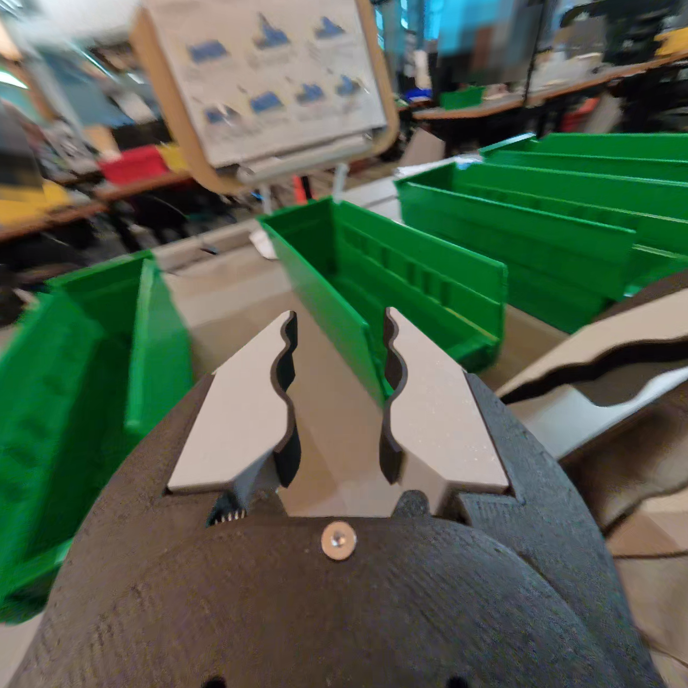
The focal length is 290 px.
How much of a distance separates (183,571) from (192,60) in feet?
1.83

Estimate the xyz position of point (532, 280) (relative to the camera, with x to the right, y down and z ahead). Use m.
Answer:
(0.177, -0.059, 0.271)

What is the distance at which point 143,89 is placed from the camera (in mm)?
4920

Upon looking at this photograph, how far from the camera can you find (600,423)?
0.20m

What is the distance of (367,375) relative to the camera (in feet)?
0.68

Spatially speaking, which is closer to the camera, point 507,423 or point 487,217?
point 507,423

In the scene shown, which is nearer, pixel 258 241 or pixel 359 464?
pixel 359 464

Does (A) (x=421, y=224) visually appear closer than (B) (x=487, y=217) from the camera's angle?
No

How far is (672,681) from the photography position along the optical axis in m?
0.17

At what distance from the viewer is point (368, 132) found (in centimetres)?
46.5

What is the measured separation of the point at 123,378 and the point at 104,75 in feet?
24.70

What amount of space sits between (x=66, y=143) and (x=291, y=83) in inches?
102.00

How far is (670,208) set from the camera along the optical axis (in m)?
0.24

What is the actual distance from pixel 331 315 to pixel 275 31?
1.496ft

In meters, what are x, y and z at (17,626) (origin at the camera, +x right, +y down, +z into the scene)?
(-0.188, 0.163, 0.167)

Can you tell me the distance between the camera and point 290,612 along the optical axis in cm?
4.2

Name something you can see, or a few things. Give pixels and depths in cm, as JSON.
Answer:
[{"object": "printed sheet", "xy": [268, 82], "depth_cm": 40.7}, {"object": "tan table", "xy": [238, 297], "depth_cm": 42.7}]

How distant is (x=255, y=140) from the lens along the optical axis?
1.355 feet
